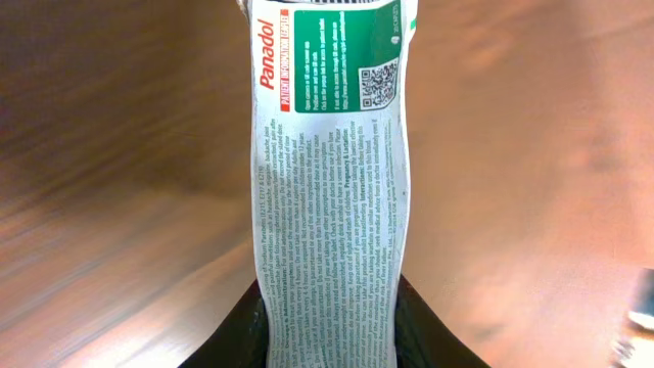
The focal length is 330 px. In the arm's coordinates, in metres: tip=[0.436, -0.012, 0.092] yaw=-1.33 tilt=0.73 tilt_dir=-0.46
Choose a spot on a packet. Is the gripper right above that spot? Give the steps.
Packet: at (332, 183)
Where the gripper would land: (323, 304)
Gap right in the image ≈ -0.010 m, ignoring height (the point only appears right of the landing spot because of the viewpoint)
Gap up in the image ≈ 0.032 m
Image right, in the arm's axes = (cos(yaw), sin(yaw)) = (cos(-1.33), sin(-1.33)) = (0.238, -0.971)
Image up, in the arm's axes = (-sin(yaw), cos(yaw)) = (0.971, 0.238)
Move = gap right × image right + gap up × image up = -0.010 × (0.238, -0.971) + 0.032 × (0.971, 0.238) = (0.029, 0.017) m
Goal = tip + move = (0.436, -0.012) + (0.029, 0.017) = (0.465, 0.005) m
Distance to move = √(0.029² + 0.017²) = 0.034 m
Lined up (within 0.02 m)? 0.034 ≥ 0.02, so no
